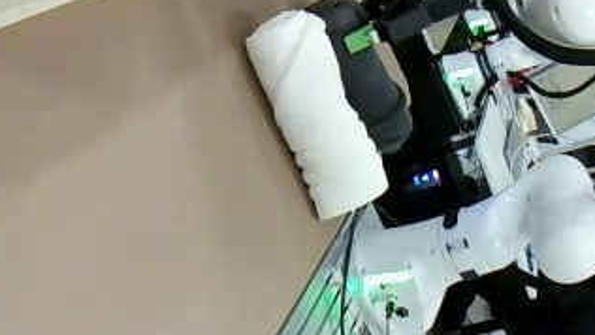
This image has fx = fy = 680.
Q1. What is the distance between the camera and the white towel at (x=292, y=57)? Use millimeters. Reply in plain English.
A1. In camera coordinates, the white towel at (x=292, y=57) has a depth of 646 mm.

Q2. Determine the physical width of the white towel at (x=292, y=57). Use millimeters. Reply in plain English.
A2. Measured across, the white towel at (x=292, y=57) comes to 69 mm.

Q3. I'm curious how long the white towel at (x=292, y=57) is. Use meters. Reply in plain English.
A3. Based on the photo, the length of the white towel at (x=292, y=57) is estimated at 0.206 m.

